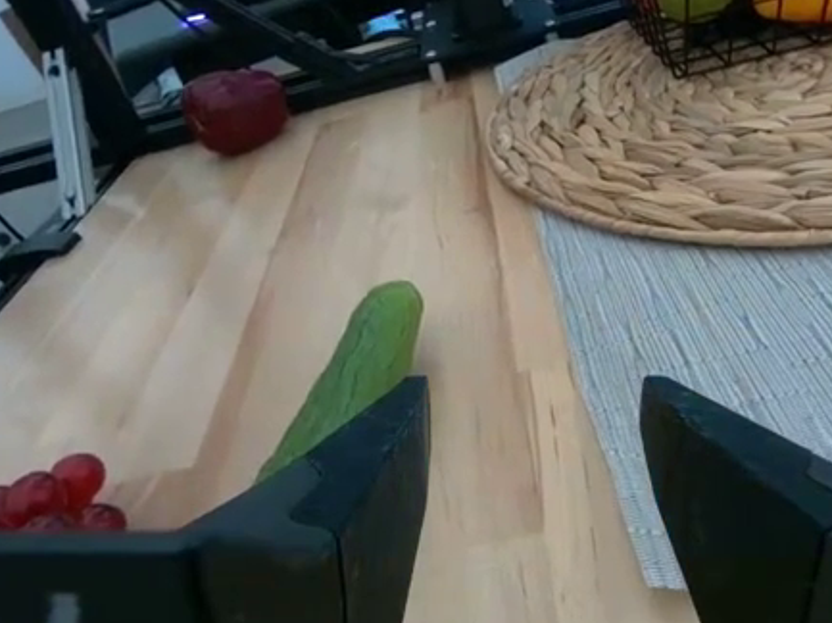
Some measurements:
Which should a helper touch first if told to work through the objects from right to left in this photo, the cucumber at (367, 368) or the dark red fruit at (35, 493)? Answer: the cucumber
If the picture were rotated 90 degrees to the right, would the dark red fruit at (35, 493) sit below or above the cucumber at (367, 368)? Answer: above
